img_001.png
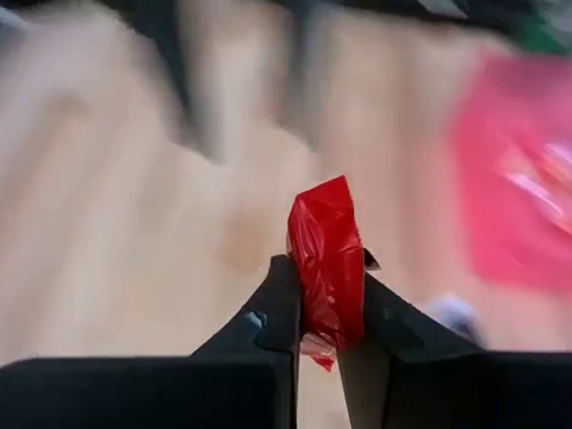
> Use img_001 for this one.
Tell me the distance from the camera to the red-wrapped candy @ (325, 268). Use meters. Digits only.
0.088
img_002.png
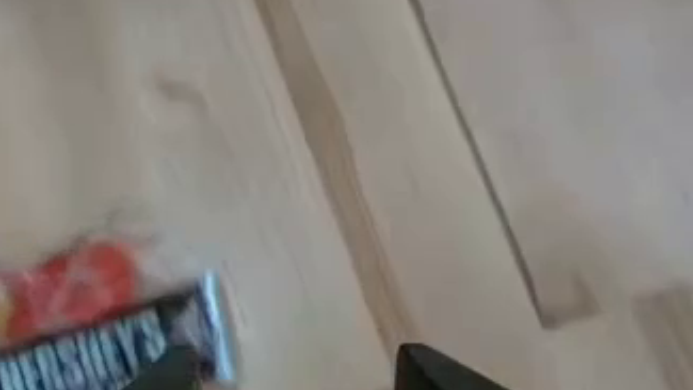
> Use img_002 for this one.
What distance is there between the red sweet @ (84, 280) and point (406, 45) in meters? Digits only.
0.119
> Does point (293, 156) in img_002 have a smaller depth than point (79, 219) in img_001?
yep
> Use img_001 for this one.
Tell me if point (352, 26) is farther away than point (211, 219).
yep
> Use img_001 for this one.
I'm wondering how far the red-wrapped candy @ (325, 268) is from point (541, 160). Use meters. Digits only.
0.347
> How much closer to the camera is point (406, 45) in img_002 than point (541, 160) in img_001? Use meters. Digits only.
0.130
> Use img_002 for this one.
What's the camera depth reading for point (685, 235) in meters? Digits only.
0.208
